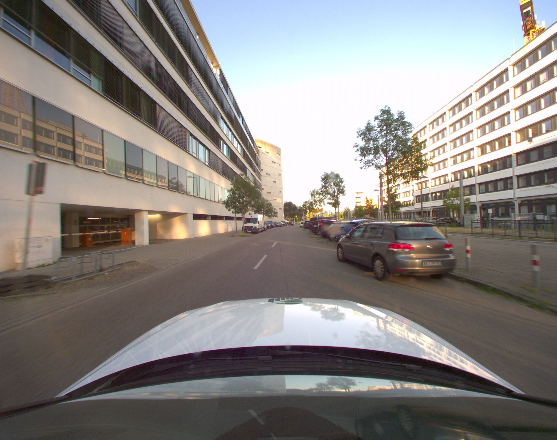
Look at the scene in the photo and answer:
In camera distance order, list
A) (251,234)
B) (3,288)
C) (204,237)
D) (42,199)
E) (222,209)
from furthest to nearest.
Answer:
(222,209) → (251,234) → (204,237) → (42,199) → (3,288)

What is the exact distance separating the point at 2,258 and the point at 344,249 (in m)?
11.3

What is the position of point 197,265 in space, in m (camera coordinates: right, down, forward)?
(-3.04, 1.66, 7.46)

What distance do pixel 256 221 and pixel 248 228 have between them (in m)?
2.44

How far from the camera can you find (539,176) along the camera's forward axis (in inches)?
1069

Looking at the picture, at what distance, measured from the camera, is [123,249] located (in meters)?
12.1

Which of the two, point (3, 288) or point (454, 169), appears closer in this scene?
point (3, 288)

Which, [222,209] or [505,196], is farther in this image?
[505,196]

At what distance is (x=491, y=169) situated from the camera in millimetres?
34279

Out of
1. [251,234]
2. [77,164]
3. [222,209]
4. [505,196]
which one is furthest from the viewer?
[505,196]

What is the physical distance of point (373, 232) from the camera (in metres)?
5.98

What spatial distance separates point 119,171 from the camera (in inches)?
451

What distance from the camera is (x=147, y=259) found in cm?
846

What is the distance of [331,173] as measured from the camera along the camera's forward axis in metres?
21.9

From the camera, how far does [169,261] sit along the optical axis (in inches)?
325

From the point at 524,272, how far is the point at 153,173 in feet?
58.5

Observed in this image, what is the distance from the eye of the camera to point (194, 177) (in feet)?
67.2

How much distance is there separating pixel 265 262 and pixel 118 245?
12.8m

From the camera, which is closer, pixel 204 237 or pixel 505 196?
pixel 204 237

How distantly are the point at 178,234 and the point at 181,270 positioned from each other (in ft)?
45.3

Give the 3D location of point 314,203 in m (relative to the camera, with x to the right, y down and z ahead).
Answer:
(5.42, -2.50, 35.59)

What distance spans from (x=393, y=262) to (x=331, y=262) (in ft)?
9.75

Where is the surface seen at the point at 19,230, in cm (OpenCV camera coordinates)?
(-912, 39, 724)
